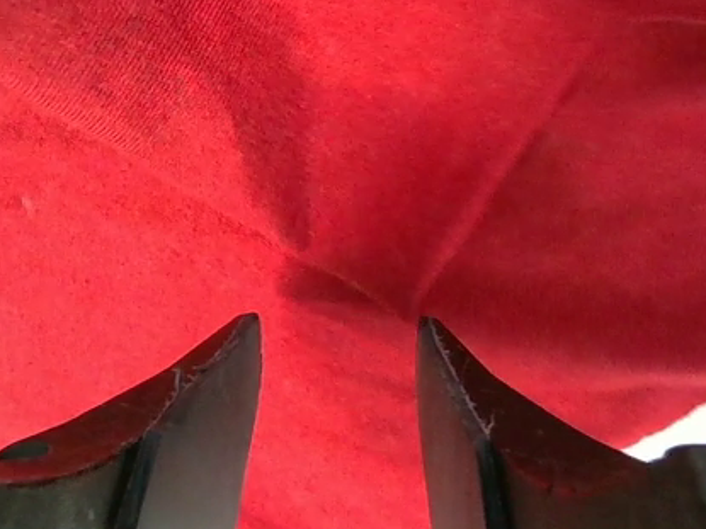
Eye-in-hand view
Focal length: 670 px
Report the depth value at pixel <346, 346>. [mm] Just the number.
169
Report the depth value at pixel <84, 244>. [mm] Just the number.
162
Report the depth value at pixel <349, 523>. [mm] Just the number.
205
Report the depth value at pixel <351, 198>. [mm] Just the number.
140
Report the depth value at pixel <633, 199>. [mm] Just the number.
136
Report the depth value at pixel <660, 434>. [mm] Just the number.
177
